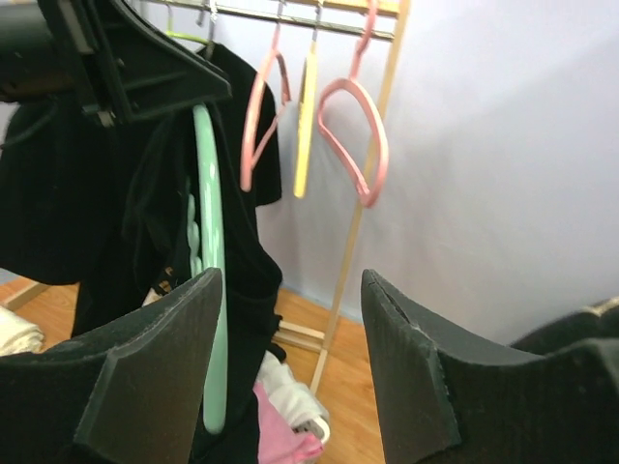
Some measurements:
1. Please report the left/right offset of the pink garment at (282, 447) from the gripper. Reply in plain English.
Around 22 mm to the left.
2. What is the forward (approach-axis) distance from the jaw tips to the pink garment? Reply in plain English.
8 mm forward.
